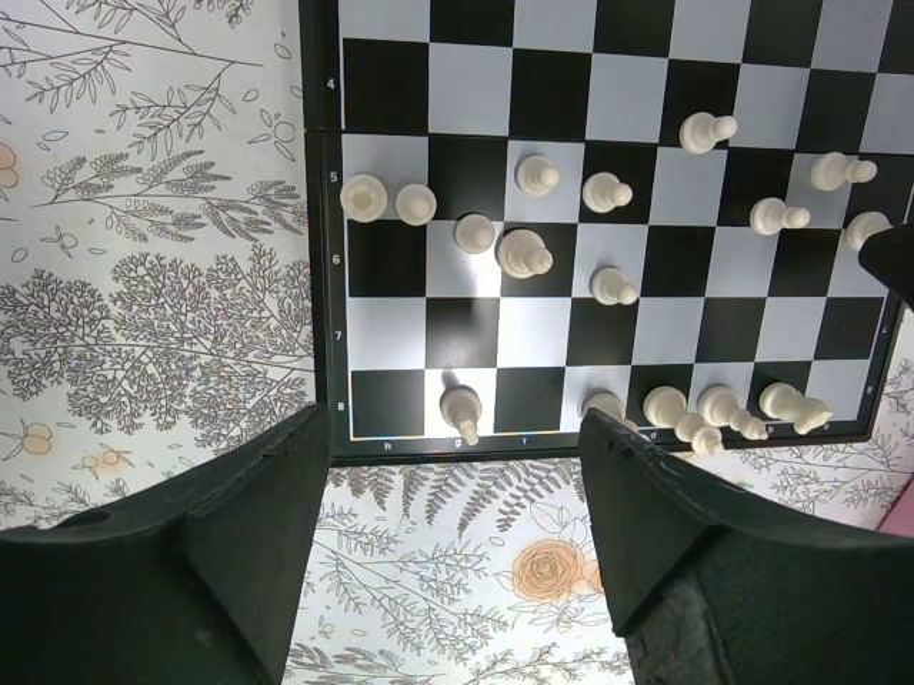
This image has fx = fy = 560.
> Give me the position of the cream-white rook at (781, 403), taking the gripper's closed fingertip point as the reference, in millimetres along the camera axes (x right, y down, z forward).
[155, 7, 113]
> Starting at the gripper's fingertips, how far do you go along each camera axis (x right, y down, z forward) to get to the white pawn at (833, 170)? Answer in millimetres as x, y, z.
[162, -95, 87]
